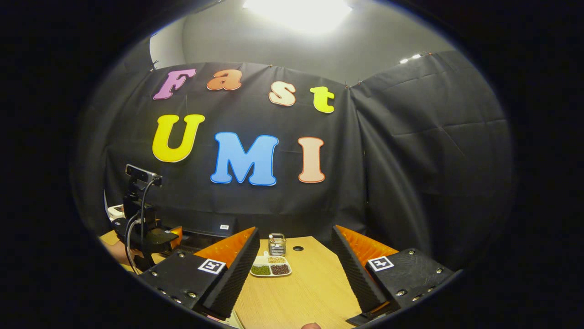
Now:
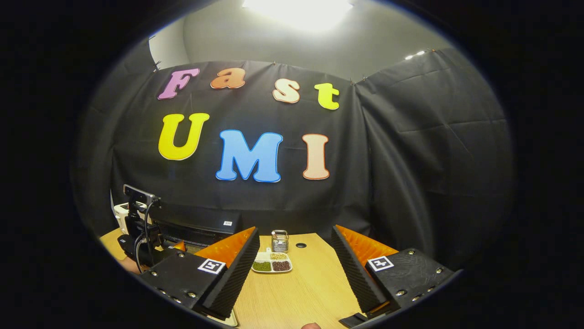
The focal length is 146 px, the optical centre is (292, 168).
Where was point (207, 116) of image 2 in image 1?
[202, 117]
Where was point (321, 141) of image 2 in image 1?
[317, 145]
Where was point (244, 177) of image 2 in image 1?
[239, 180]
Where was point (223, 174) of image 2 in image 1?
[218, 177]
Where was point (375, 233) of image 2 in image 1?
[371, 235]
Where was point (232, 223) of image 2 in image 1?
[228, 226]
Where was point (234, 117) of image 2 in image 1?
[229, 119]
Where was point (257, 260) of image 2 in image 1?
[255, 264]
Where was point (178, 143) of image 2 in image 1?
[173, 144]
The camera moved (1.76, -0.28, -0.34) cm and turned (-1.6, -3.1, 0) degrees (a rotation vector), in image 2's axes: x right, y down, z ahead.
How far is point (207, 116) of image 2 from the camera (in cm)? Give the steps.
Match in image 1: (202, 117)
Lens distortion: too large to triangulate
Depth by eye ~ 67.0 cm
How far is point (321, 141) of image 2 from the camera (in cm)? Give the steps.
Match in image 1: (317, 145)
Lens distortion: small
Without the rotation = (317, 145) rotated by (1.6, 3.1, 0) degrees = (325, 141)
Parallax in x = 325 - 321 = 4 px, too small to triangulate
Depth by eye ~ 81.2 cm
